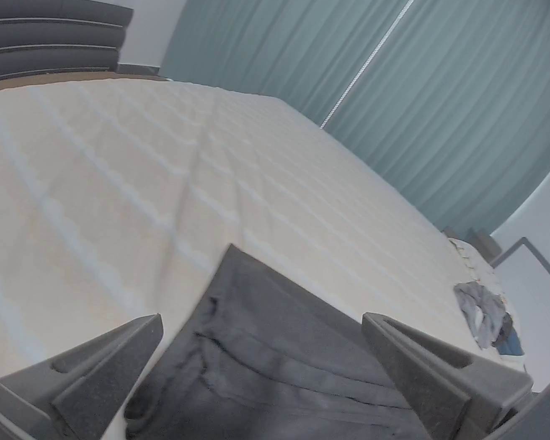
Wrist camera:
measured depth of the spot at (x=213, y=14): 1.326 m.
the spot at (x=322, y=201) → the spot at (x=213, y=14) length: 1.976 m.
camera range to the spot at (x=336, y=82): 1.360 m.
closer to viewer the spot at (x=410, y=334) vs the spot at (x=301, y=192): The spot at (x=410, y=334).
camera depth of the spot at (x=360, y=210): 0.565 m.
